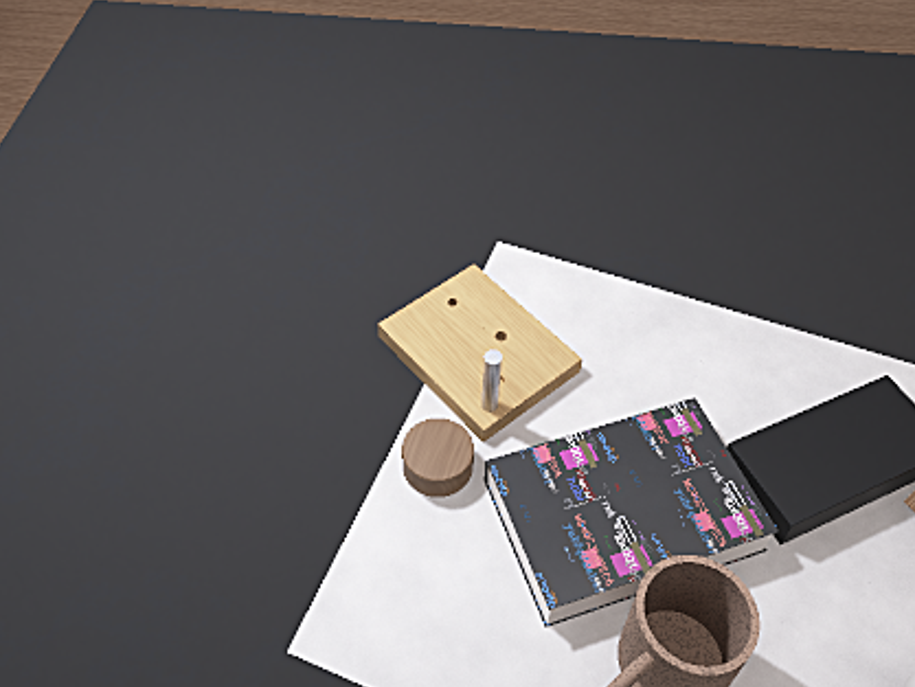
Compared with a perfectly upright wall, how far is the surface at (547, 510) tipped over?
90°
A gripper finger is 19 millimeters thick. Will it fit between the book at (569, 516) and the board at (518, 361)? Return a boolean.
true
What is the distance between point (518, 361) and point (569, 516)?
155 millimeters
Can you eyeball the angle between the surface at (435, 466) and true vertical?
89°
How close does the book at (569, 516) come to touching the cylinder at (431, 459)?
11 millimeters
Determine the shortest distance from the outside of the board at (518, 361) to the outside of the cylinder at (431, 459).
14 millimeters
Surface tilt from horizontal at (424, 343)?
0°
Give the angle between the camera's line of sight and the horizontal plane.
53°
